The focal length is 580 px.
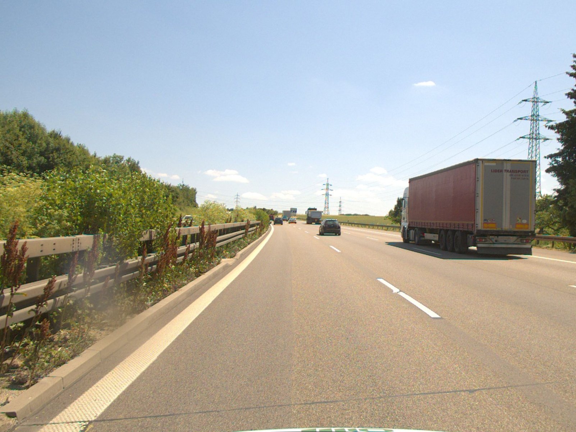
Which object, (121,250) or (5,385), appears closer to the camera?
(5,385)

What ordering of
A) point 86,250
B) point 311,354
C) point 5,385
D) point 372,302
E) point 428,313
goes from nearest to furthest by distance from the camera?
point 5,385
point 311,354
point 86,250
point 428,313
point 372,302

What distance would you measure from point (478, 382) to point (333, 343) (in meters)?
2.10

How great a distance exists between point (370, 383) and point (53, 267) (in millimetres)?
4055

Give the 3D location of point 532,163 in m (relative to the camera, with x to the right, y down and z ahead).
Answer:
(9.91, -2.02, 23.13)

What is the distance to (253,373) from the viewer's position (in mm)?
5867

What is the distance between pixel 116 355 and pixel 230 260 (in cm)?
1480

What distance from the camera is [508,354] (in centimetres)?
671

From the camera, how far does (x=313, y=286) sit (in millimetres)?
13583

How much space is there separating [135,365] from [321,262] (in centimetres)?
1500

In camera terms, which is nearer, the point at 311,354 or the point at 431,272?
the point at 311,354

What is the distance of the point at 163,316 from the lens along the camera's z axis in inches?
354

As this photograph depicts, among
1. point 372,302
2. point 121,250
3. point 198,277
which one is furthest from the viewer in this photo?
point 198,277

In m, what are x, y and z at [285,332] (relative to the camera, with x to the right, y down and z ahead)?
(-0.03, 1.53, 8.03)

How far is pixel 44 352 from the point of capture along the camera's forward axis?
19.7ft

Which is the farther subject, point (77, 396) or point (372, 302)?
point (372, 302)

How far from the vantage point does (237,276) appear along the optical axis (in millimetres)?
15835

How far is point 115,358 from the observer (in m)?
6.49

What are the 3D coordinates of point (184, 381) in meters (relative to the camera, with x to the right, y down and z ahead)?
(-0.99, 1.51, 5.64)

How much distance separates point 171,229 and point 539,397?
7.59 metres

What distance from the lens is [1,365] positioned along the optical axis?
569 cm

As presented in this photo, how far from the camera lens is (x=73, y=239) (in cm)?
815

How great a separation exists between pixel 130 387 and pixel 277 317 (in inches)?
153
